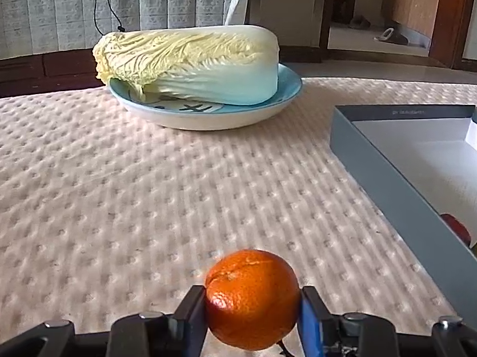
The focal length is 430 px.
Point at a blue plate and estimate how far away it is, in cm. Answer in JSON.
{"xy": [291, 94], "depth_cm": 43.2}
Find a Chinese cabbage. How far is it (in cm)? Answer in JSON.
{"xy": [192, 65], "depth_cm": 40.5}
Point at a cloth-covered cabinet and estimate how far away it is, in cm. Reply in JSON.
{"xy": [70, 8], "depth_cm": 147.9}
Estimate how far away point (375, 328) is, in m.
0.100
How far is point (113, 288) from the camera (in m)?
0.234
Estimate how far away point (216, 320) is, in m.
0.143
